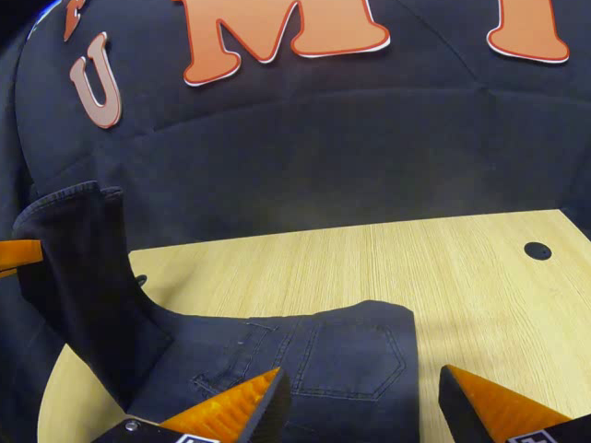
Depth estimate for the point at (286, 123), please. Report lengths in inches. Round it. approx. 10 in
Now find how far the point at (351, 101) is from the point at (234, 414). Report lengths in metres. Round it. approx. 0.25 m
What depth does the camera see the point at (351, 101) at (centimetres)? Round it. approx. 23 cm
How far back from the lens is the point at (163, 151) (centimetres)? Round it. approx. 32 cm
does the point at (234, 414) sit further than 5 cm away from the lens yes
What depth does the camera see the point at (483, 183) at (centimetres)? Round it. approx. 24 cm
